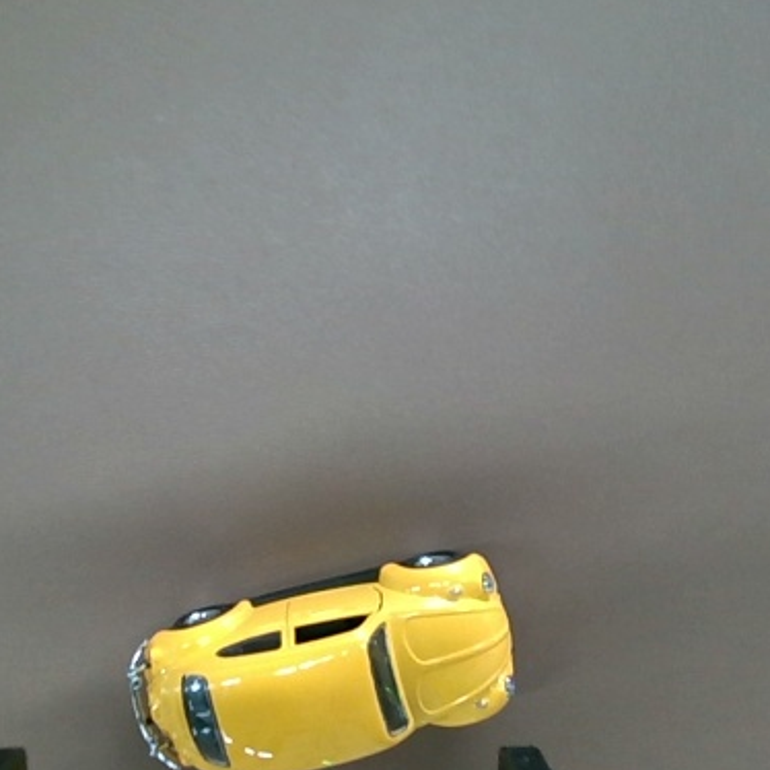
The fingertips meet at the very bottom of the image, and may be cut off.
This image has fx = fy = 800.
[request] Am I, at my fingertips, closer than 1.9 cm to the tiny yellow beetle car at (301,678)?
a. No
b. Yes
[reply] a.
